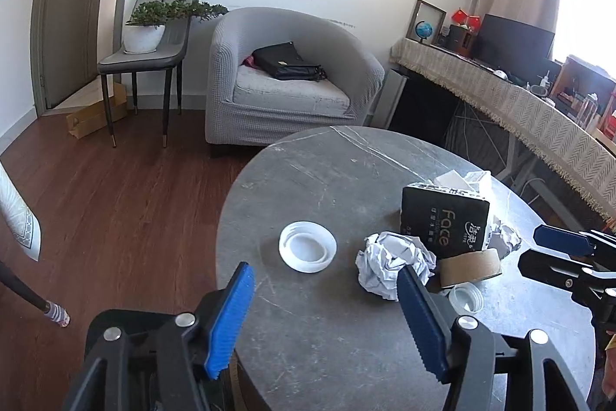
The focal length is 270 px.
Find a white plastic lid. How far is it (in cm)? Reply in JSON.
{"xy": [306, 245], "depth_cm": 19.2}
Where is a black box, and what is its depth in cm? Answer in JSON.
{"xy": [448, 218], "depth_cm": 18.6}
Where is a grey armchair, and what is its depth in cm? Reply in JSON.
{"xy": [250, 108], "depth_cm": 95.1}
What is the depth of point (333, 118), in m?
1.081
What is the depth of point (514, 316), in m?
0.184
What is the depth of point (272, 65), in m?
1.069
